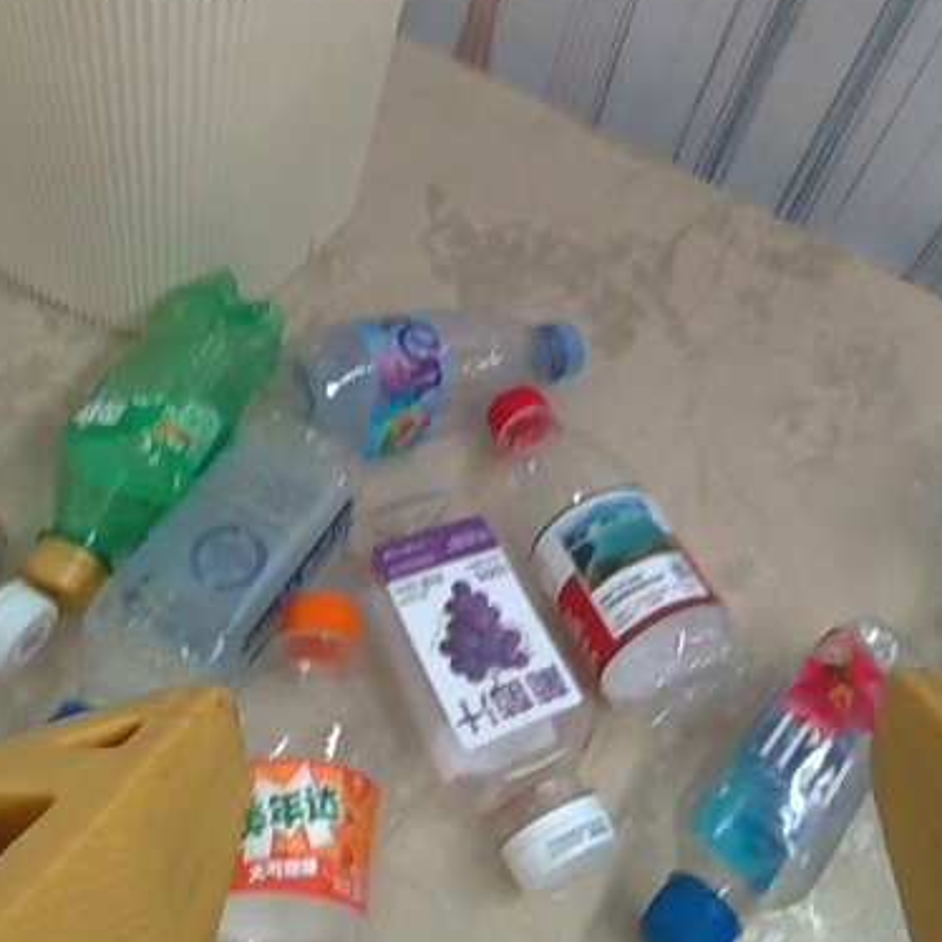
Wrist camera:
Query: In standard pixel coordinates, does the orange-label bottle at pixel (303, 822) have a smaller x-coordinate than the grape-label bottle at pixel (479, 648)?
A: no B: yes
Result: B
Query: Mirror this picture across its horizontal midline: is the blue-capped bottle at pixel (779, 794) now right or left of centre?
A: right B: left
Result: A
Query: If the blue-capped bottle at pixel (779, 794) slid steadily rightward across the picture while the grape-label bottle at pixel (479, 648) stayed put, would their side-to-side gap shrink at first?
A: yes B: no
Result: B
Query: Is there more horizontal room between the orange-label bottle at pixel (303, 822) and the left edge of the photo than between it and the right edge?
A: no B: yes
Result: A
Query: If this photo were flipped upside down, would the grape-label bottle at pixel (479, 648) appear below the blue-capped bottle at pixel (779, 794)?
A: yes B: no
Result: A
